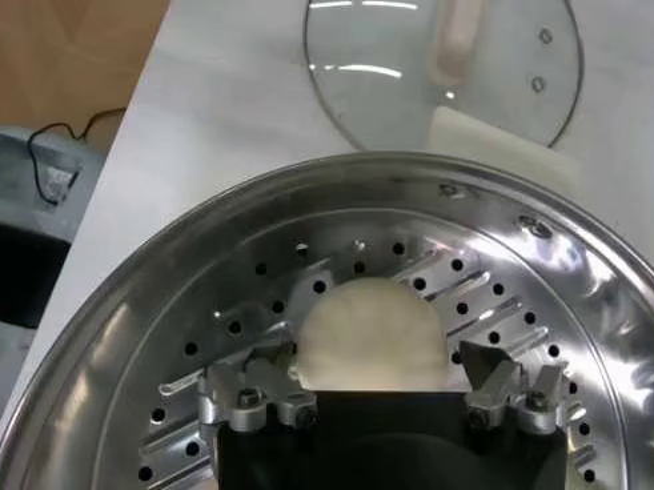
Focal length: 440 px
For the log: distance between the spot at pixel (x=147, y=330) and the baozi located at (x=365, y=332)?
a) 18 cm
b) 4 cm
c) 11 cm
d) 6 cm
c) 11 cm
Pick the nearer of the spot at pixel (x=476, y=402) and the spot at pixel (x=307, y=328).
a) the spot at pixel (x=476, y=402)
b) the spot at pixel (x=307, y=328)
a) the spot at pixel (x=476, y=402)
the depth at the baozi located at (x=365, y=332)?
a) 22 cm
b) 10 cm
a) 22 cm
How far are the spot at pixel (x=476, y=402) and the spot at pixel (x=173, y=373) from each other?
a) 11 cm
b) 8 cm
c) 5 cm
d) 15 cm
d) 15 cm
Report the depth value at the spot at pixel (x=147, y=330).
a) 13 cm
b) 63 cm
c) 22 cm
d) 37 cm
c) 22 cm
